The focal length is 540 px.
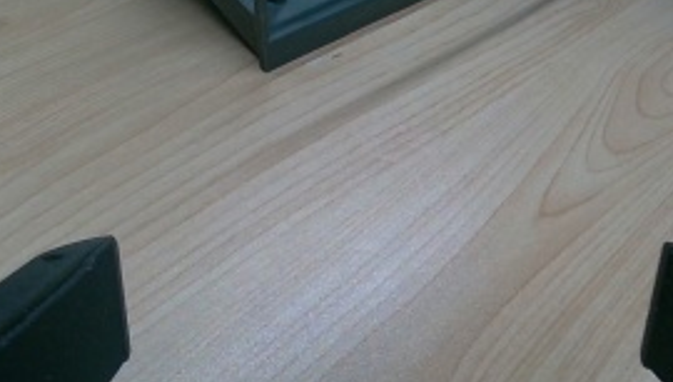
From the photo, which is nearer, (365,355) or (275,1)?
(365,355)

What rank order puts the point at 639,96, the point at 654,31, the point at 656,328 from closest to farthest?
1. the point at 656,328
2. the point at 639,96
3. the point at 654,31

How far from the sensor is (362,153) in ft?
0.616

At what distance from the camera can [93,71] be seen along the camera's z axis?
0.695ft

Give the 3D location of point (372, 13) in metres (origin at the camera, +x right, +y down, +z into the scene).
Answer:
(0.016, -0.078, 0.246)

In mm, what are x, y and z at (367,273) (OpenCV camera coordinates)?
(9, 24, 153)

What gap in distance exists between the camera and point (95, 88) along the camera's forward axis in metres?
0.205

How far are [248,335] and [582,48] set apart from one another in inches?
7.71

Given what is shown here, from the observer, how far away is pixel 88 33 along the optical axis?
0.230m

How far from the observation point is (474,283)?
15.3cm

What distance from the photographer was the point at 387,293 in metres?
0.149

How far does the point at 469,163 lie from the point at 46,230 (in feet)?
0.447

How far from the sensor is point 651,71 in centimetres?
23.5

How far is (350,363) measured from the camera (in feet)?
0.438

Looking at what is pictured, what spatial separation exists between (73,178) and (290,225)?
72 mm

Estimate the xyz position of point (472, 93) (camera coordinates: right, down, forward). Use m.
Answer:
(0.053, -0.038, 0.216)

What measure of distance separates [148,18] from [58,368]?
0.665ft

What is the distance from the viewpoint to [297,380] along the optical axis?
5.10 inches

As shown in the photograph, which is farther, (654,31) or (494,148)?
(654,31)

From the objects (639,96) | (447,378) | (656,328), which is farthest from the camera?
(639,96)

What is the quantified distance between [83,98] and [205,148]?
0.055m

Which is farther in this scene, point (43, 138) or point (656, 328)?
point (43, 138)

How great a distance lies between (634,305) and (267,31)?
157 mm
